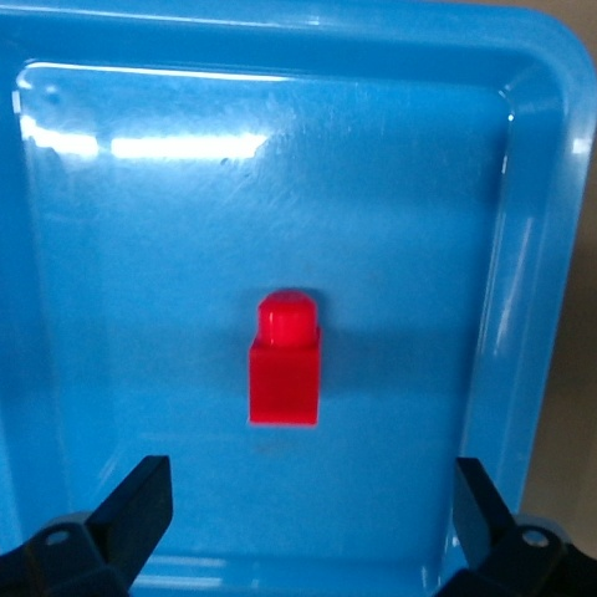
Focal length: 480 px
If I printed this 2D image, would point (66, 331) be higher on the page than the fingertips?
Yes.

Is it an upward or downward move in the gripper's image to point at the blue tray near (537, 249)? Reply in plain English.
From the wrist cam's viewpoint, getting the tool on the blue tray means going up.

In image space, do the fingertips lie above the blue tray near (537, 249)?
No.

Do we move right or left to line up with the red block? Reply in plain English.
To line up with the red block, the gripper must shift left.

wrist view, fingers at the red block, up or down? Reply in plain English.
In the wrist camera frame, the gripper points at the red block by going up.

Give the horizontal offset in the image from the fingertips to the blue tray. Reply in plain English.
In the left-right direction, the blue tray is displaced from the claw by 3.7 inches right.

